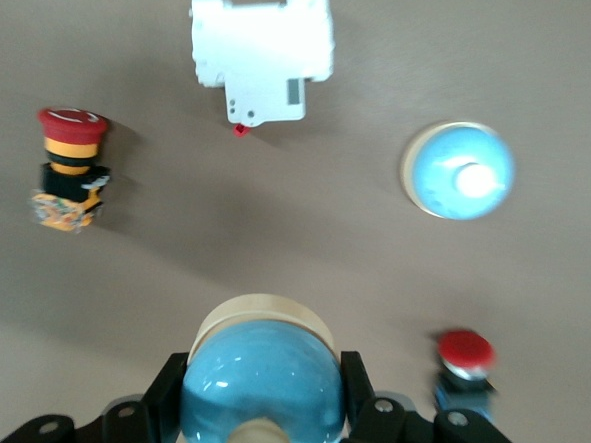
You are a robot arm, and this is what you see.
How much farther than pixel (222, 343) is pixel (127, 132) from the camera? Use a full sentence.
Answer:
With pixel (222, 343) set to zero depth, pixel (127, 132) sits at 14.0 cm.
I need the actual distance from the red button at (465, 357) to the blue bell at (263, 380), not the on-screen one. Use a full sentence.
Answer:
The segment joining the red button at (465, 357) and the blue bell at (263, 380) has a length of 22.0 cm.
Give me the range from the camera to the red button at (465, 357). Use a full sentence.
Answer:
The range from the camera to the red button at (465, 357) is 28.2 cm.
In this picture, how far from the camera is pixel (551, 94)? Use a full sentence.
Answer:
From the viewpoint of this photo, pixel (551, 94) is 24.7 cm away.
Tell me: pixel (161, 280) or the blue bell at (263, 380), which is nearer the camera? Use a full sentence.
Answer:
Between pixel (161, 280) and the blue bell at (263, 380), the lens is nearest to the blue bell at (263, 380).
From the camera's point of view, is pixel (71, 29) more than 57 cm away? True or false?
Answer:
false
